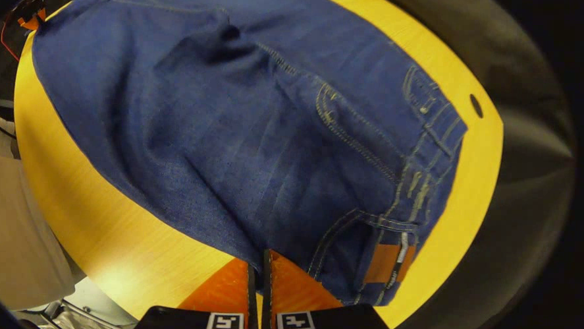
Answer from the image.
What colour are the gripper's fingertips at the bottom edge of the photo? Orange, with black edges
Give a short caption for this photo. Jeans laid out before a robot gripper
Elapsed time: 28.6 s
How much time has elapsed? The elapsed time is 28.6 seconds.
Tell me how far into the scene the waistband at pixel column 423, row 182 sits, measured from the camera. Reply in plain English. The distance between the lens and the waistband at pixel column 423, row 182 is 6.6 inches.
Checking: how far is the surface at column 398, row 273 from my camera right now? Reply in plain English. Seen from the camera, the surface at column 398, row 273 lies at a depth of 5.8 inches.
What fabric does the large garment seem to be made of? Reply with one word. Denim
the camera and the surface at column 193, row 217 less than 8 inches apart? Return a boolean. True
